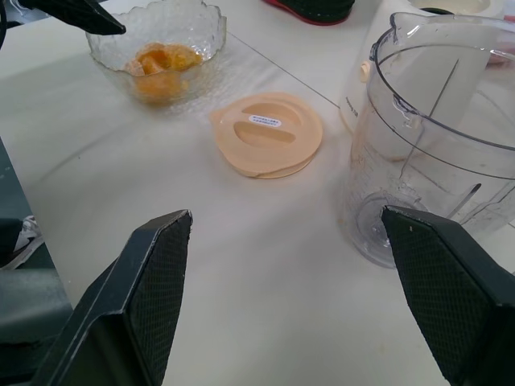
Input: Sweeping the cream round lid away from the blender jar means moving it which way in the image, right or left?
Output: left
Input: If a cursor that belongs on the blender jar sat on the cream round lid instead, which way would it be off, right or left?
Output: left
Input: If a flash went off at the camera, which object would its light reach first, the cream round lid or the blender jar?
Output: the blender jar
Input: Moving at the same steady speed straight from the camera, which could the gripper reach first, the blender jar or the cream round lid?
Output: the blender jar
